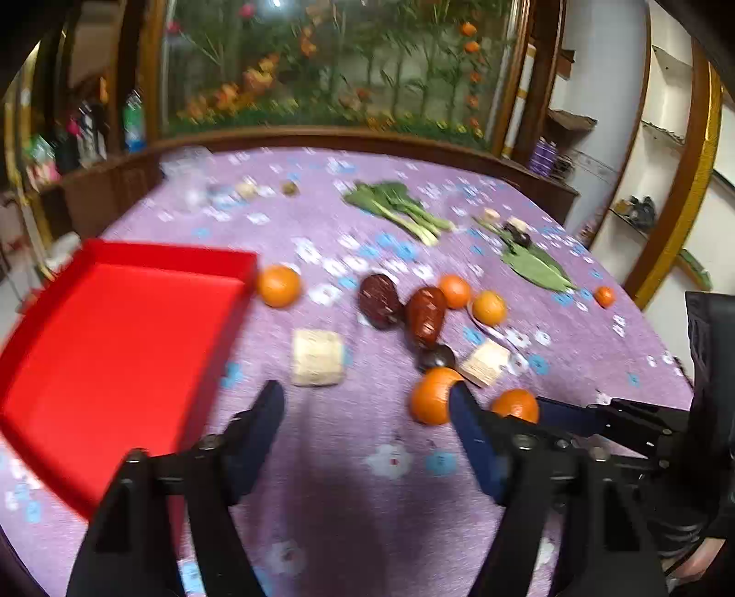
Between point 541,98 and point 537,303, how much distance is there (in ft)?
5.285

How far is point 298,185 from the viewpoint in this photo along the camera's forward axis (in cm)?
43.8

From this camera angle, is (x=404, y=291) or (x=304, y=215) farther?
(x=304, y=215)

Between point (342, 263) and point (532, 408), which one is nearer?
point (532, 408)

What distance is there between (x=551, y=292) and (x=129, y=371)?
448 millimetres

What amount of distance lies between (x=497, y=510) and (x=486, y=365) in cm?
9.8

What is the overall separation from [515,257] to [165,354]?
40.5 cm

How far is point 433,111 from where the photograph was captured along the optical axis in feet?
3.792

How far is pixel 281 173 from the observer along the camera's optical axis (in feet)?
1.556

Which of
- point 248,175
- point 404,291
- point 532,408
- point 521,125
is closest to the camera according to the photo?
point 532,408

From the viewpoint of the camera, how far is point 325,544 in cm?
10.5

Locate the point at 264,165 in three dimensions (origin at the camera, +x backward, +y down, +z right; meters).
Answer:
(-0.505, -0.299, -0.211)

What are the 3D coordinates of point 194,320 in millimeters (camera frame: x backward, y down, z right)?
(-198, 9, -139)

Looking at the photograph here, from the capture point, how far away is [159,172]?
39.58 inches

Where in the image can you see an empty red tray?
(106,331)

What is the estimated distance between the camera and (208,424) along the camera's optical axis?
14.3 centimetres

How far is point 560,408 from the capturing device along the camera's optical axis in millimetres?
147

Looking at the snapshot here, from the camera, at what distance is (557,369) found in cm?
21.4
